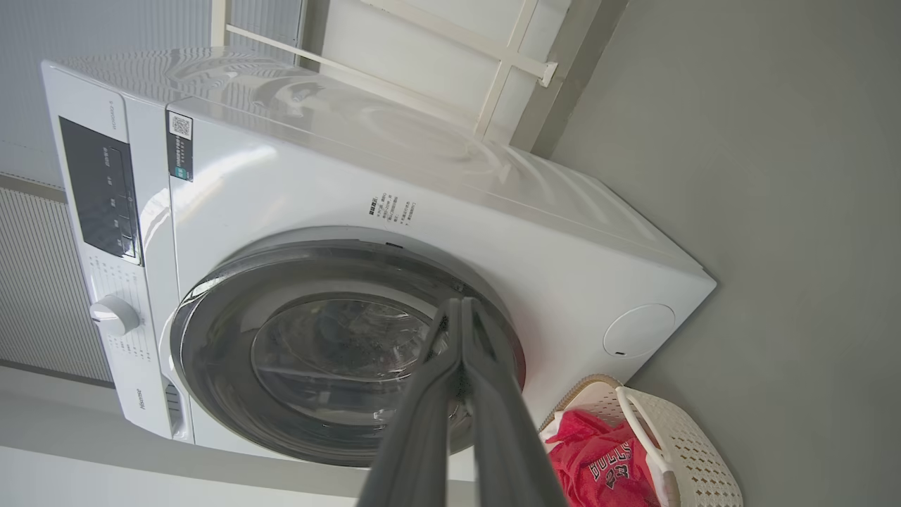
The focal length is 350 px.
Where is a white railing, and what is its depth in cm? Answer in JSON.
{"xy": [511, 58], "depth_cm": 91.9}
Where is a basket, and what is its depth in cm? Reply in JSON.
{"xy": [699, 484], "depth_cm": 33.5}
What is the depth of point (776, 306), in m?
0.381
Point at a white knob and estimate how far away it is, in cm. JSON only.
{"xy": [114, 315], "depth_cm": 41.1}
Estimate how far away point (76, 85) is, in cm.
28.7
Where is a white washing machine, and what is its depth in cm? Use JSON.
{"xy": [292, 212], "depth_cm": 35.3}
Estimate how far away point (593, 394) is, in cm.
47.7
